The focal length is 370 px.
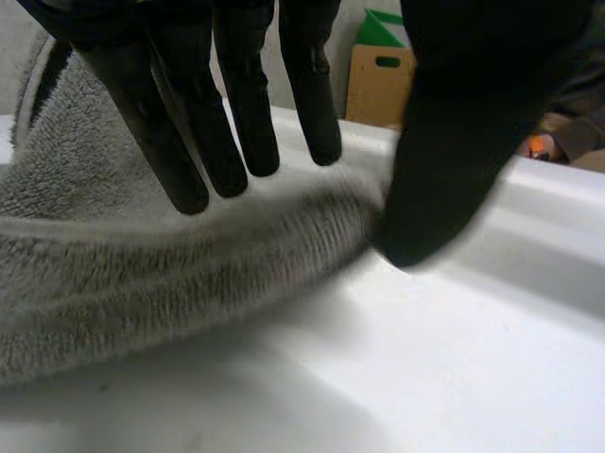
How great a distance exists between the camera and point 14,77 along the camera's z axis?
2.051ft

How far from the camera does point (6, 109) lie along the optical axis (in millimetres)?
630
